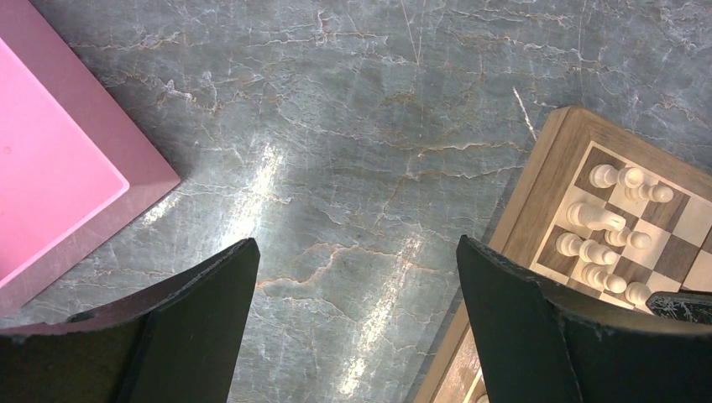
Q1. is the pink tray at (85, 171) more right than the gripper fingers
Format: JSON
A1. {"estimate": false}

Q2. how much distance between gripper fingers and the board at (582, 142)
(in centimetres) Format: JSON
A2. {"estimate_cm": 19.9}

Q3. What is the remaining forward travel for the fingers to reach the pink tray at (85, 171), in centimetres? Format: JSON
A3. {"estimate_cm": 8.9}

